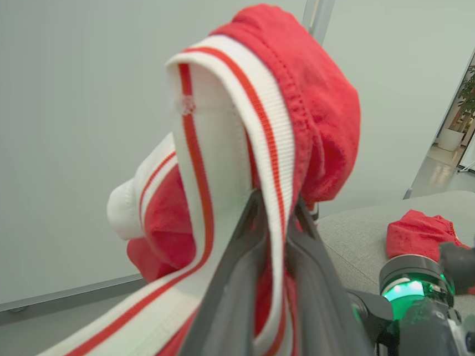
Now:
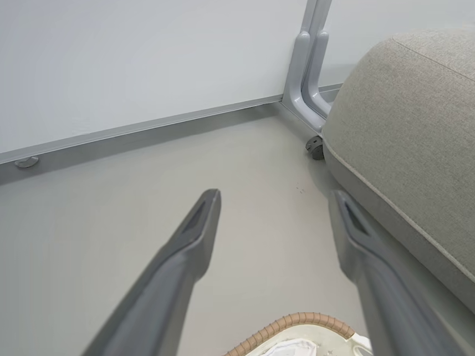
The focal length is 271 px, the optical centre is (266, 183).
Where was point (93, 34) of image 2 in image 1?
[100, 219]
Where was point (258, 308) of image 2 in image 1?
out of view
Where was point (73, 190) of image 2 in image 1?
[52, 334]
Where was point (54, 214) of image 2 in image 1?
out of view
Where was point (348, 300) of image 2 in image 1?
out of view
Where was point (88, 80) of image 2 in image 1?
[88, 247]
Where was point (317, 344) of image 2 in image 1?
out of view
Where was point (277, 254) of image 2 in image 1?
out of view
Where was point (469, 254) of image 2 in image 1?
out of view
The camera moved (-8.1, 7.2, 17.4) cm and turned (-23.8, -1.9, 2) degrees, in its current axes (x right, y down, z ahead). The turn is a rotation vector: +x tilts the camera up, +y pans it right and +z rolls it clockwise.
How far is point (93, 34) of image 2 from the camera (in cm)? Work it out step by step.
Match in image 1: (100, 219)
Lens distortion: too large to triangulate
Depth ≈ 39.3 cm
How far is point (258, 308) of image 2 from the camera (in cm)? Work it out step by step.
Match in image 1: out of view, so can't triangulate
Depth ≈ 41.7 cm
